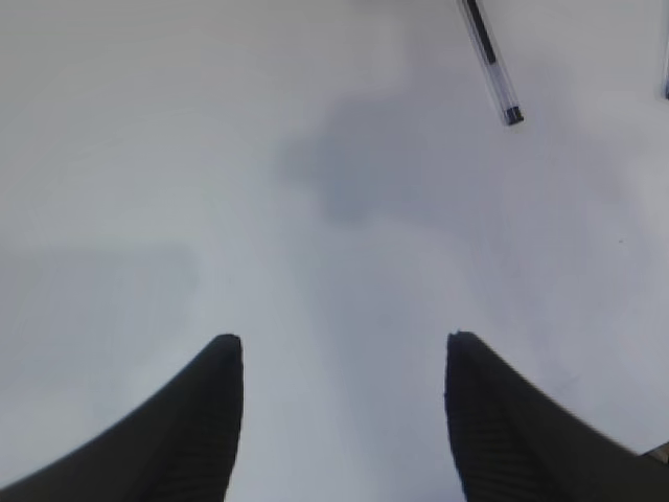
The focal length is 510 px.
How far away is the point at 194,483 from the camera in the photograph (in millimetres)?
87

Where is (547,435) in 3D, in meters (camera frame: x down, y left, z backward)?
(0.030, -0.031, -0.077)

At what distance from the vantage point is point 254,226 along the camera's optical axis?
276 millimetres

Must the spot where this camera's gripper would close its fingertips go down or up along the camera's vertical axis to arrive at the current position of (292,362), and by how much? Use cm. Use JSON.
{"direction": "down", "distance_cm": 3.6}

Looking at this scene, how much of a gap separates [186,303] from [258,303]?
0.037m

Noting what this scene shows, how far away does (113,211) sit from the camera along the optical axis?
0.883 feet

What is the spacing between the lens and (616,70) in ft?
1.002

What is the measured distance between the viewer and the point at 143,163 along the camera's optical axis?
0.896ft

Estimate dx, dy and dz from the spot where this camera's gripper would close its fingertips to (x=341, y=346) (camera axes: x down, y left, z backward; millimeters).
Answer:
(29, -1, -154)

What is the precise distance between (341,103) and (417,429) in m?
0.182

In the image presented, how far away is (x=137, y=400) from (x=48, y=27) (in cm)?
20.1

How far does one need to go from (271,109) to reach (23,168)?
0.429 feet

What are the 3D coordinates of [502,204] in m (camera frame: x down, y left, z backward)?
(-0.016, -0.094, -0.291)

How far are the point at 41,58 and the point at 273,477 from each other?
25.0 cm

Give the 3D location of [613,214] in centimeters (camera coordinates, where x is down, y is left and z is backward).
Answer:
(-1.1, -15.9, -29.7)

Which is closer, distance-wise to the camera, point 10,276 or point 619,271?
point 10,276

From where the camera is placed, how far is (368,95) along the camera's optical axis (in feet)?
0.947

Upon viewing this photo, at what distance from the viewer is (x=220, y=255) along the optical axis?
10.73 inches

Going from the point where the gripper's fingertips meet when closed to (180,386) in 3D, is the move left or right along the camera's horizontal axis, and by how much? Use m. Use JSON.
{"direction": "left", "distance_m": 0.030}

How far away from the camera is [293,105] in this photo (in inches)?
11.18

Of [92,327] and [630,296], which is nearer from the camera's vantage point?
[92,327]

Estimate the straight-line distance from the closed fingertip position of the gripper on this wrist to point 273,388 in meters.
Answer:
0.160

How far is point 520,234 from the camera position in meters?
0.290

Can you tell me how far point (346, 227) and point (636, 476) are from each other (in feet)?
0.721

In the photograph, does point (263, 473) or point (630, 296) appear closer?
point (263, 473)
